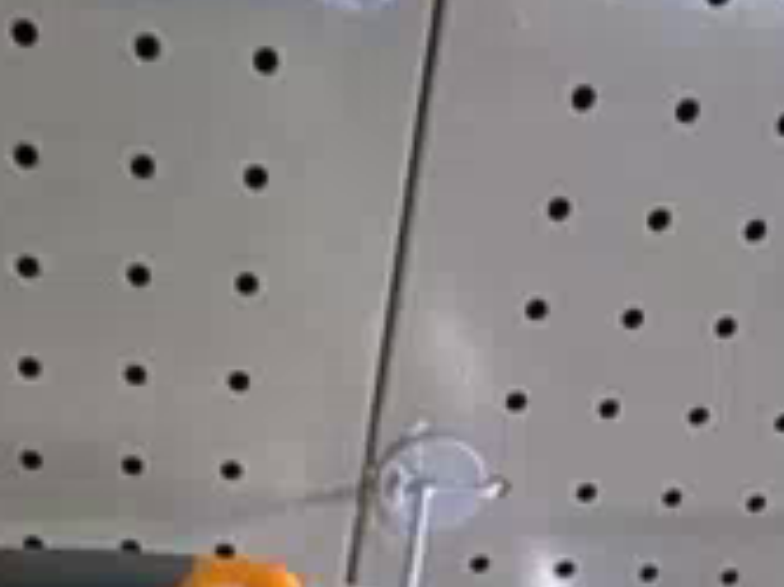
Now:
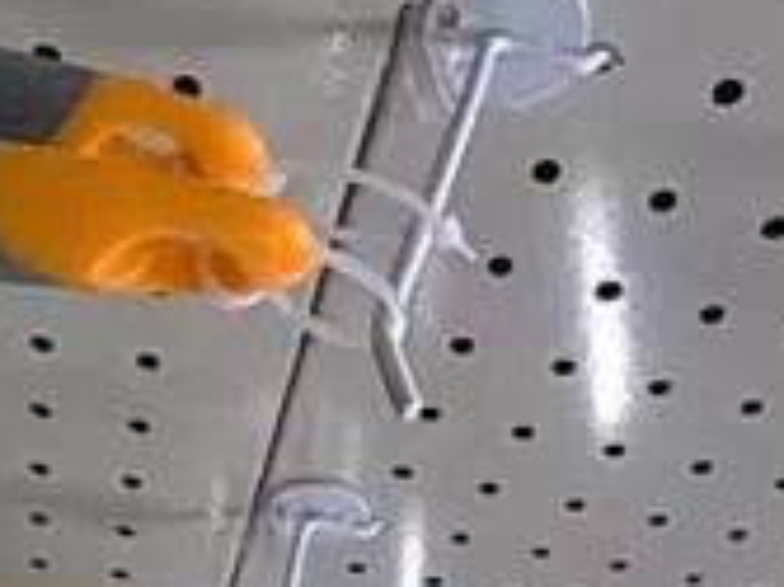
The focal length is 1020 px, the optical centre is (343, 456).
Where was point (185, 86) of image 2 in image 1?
[224, 551]
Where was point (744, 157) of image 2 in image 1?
[611, 530]
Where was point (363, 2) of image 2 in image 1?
[337, 477]
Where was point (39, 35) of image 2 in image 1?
[126, 534]
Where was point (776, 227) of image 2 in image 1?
[650, 572]
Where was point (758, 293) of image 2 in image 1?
out of view
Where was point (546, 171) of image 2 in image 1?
[479, 563]
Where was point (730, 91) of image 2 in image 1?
[587, 491]
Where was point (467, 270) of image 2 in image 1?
out of view
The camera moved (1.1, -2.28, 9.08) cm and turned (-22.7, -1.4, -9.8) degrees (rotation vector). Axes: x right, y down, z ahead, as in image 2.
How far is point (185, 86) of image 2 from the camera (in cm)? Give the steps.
In image 1: (224, 551)
Lens distortion: small
Corrected for the turn = (224, 551) rotated by (22.7, 1.4, 9.8) degrees = (265, 118)
Shift in x = 265 − 185 = 80 px
Pixels from centre = 265 − 343 = -78 px
Depth = (focal length × move right − pixels from centre × move ahead) / shift = (1020 × 1.1 − (-78) × 9.08) / 80 = (1122 − (-708.24)) / 80 = 1830.24 / 80 = 22.9 cm
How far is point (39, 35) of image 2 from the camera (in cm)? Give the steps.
In image 1: (126, 534)
Lens distortion: small
Corrected for the turn = (126, 534) rotated by (22.7, 1.4, 9.8) degrees = (166, 82)
Shift in x = 166 − 39 = 127 px
Pixels from centre = 166 − 343 = -177 px
Depth = (focal length × move right − pixels from centre × move ahead) / shift = (1020 × 1.1 − (-177) × 9.08) / 127 = (1122 − (-1607.16)) / 127 = 2729.16 / 127 = 21.5 cm
